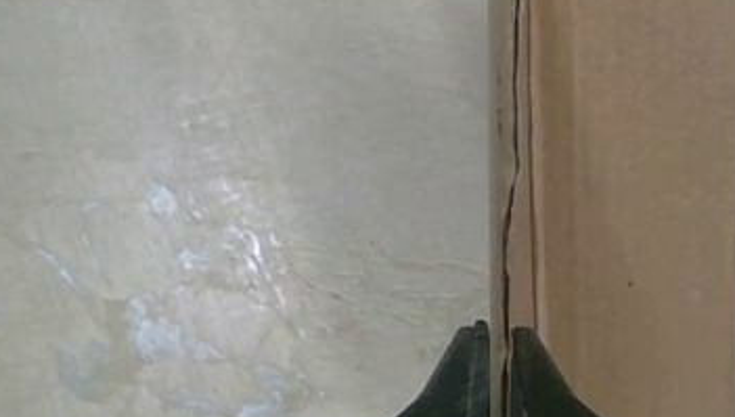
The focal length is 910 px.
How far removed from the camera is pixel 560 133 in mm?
205

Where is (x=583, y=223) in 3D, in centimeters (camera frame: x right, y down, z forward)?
(5.0, 0.3, 20.7)

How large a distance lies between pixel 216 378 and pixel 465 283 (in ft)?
0.301

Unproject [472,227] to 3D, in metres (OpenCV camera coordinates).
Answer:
(0.035, 0.006, 0.301)

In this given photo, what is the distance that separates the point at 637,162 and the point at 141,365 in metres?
0.198

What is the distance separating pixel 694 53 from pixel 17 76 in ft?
0.734

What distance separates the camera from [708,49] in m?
0.193

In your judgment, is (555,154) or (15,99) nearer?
(555,154)

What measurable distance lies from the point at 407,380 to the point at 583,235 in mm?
124

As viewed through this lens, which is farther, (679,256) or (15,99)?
(15,99)

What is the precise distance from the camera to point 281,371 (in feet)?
1.055

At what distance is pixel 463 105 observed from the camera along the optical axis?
294 mm

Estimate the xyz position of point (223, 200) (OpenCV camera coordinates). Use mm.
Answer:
(-47, -3, 314)

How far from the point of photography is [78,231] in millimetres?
324

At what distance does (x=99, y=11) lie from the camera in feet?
1.013

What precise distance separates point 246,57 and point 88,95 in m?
0.054

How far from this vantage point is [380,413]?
31.9 centimetres

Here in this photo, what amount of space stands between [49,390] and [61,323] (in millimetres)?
25

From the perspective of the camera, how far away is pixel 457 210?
301 millimetres

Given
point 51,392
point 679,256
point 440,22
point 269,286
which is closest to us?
point 679,256

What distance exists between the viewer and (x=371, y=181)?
0.304 meters

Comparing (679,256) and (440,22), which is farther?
(440,22)

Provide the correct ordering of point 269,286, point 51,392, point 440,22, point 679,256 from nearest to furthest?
1. point 679,256
2. point 440,22
3. point 269,286
4. point 51,392
